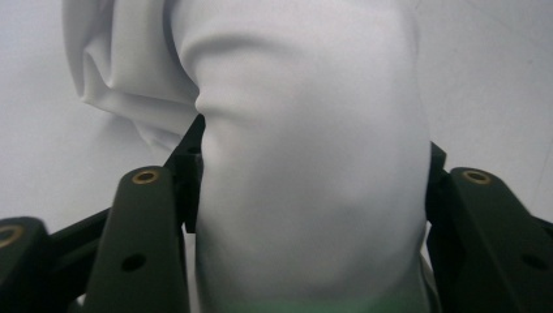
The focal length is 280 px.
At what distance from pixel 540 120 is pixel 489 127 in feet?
0.099

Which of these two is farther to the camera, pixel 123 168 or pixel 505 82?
pixel 505 82

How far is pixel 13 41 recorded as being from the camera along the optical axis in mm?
121

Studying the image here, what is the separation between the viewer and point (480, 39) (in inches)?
6.01

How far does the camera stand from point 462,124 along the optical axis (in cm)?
13.7

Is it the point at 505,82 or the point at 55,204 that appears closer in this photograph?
the point at 55,204

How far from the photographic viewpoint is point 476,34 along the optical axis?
153 millimetres

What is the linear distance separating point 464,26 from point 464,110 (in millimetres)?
51

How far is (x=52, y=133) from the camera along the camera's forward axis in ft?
0.370

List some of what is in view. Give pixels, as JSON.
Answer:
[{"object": "bundled white cloth", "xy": [307, 162]}]

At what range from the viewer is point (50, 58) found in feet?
0.398

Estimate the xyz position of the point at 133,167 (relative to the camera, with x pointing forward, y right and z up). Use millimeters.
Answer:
(113, -57, -4)

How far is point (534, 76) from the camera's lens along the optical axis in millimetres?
150

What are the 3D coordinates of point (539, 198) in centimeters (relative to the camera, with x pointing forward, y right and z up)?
(13.2, 12.3, -2.0)

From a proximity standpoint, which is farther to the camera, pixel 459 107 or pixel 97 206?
pixel 459 107

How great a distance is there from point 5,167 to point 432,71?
0.630 feet

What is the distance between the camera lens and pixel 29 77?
0.387 ft

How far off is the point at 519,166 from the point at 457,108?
0.040 meters
